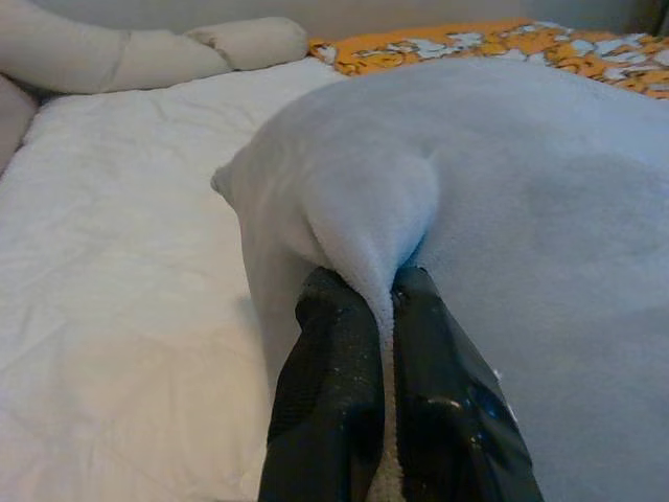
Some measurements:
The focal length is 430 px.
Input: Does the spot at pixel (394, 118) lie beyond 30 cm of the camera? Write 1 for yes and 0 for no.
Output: 0
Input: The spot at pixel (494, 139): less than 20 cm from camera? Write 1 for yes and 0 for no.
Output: 1
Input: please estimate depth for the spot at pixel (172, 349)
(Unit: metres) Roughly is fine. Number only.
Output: 0.38
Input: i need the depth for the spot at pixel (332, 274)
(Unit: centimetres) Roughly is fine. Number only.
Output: 8
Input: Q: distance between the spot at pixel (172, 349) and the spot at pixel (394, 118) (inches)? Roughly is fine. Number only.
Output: 12
